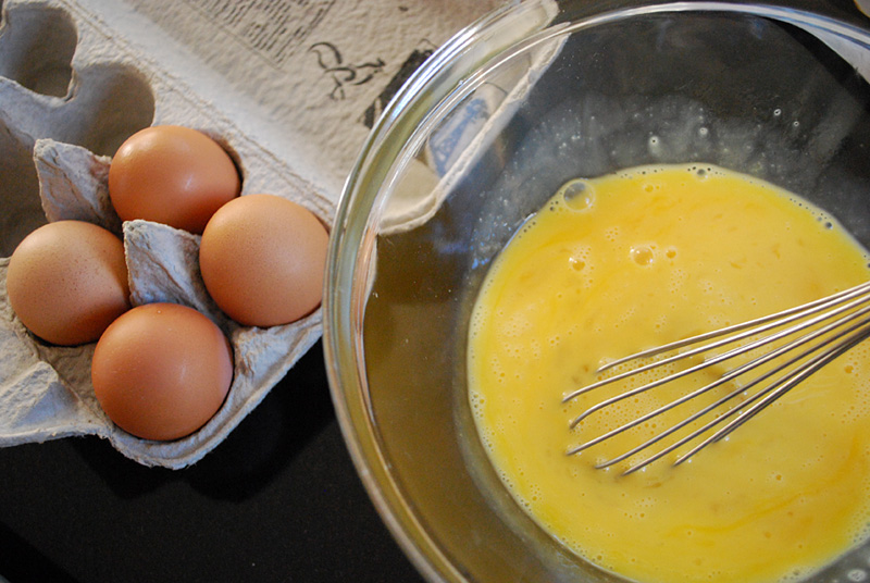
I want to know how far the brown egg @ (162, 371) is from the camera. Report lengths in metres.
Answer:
Approximately 0.275 metres.
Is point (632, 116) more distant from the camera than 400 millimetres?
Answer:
No.
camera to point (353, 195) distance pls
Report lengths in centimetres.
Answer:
About 25.9 centimetres from the camera.
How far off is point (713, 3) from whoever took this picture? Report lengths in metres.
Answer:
Roughly 0.279 metres from the viewpoint.
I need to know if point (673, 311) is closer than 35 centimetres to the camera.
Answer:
Yes.
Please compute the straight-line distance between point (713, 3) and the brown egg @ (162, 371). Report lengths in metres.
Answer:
Around 0.210 metres, point to point.
